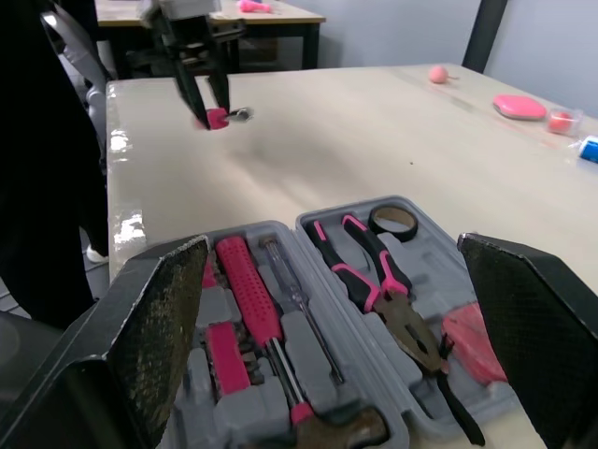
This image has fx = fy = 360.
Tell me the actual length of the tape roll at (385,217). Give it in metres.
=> 0.043 metres
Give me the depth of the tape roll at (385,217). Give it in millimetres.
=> 333 millimetres
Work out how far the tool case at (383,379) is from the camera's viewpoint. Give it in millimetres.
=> 208 millimetres
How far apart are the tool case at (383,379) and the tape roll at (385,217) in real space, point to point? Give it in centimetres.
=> 16.0 centimetres
